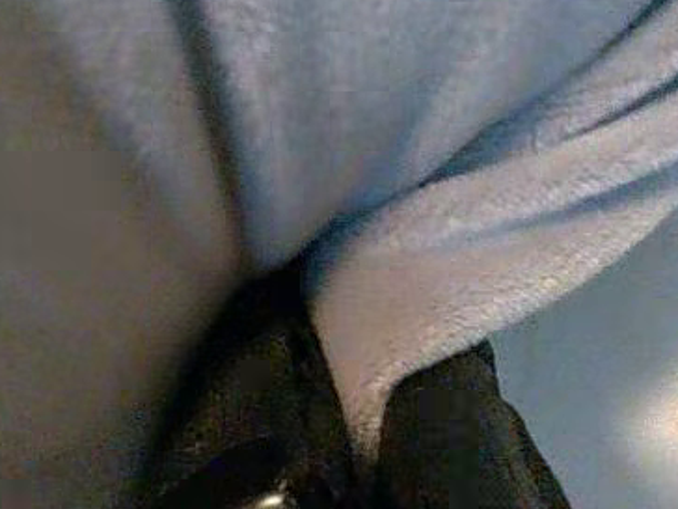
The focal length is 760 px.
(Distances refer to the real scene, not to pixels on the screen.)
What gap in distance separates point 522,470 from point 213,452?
0.083 ft

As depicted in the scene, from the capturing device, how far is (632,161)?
0.222 ft

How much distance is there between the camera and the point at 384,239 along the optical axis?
0.237ft

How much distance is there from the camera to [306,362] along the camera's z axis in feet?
0.224

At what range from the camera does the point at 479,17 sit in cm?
6.2

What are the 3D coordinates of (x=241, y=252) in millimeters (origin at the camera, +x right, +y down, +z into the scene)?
(-9, 0, 70)

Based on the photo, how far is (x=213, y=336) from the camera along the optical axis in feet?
0.237

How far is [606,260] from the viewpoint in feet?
0.230

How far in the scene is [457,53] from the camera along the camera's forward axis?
0.206 ft

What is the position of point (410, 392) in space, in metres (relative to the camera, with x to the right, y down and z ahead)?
(0.006, 0.012, 0.067)

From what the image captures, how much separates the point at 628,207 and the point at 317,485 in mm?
37

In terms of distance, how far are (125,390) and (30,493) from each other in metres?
0.011

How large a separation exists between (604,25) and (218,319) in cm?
4.4

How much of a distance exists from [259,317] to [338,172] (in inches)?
0.65

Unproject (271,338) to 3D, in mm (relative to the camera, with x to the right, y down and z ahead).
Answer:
(-6, 8, 70)

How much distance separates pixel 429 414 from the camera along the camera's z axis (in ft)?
0.214

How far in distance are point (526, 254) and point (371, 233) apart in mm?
14

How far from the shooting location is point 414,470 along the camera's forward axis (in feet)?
0.204
